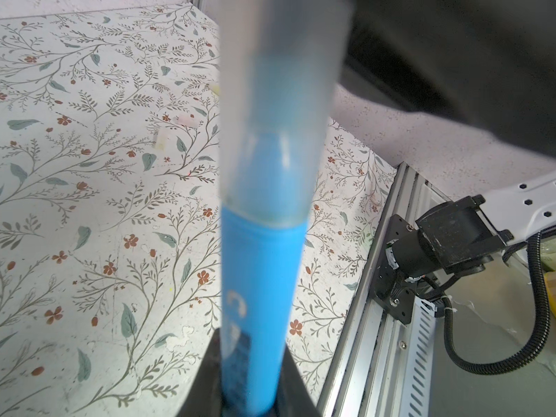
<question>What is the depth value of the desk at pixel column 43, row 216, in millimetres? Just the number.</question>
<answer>231</answer>
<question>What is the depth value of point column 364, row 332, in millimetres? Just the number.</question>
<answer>348</answer>
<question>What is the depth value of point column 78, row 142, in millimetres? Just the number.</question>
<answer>290</answer>
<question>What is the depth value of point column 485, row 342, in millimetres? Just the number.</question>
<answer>438</answer>
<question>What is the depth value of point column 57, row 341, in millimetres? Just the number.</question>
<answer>192</answer>
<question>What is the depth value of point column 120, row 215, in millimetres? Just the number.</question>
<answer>271</answer>
